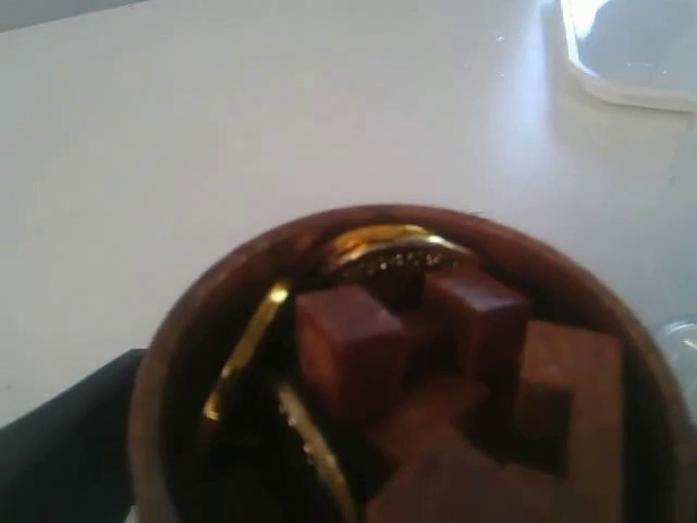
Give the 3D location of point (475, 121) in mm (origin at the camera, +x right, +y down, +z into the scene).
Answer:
(66, -59, 275)

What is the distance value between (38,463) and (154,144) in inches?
8.63

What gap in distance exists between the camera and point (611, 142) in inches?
10.08

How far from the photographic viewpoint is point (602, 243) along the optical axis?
0.675 ft

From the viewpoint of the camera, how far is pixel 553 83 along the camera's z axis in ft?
0.984

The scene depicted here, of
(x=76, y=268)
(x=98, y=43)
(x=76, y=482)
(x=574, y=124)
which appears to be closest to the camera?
(x=76, y=482)

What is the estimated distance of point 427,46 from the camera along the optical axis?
0.346 m

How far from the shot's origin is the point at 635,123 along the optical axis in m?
0.267

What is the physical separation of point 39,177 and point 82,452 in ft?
0.680

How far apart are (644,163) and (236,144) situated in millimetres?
191

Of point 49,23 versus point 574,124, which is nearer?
point 574,124

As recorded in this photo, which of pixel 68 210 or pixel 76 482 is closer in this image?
pixel 76 482

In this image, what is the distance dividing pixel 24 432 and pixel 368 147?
204 mm

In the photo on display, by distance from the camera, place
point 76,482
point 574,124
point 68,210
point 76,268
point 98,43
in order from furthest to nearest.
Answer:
point 98,43
point 574,124
point 68,210
point 76,268
point 76,482

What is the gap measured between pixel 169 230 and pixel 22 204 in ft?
0.245

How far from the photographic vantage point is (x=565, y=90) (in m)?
0.293

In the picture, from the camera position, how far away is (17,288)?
20.1cm

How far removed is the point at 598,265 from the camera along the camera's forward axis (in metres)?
0.197

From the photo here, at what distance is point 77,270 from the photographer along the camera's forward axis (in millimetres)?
205

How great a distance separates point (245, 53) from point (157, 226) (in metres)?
0.175

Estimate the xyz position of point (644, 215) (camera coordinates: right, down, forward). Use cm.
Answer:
(11.9, -0.9, 21.7)

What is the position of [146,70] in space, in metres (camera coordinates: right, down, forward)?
(-0.127, -0.106, 0.342)

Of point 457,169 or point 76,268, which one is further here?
point 457,169
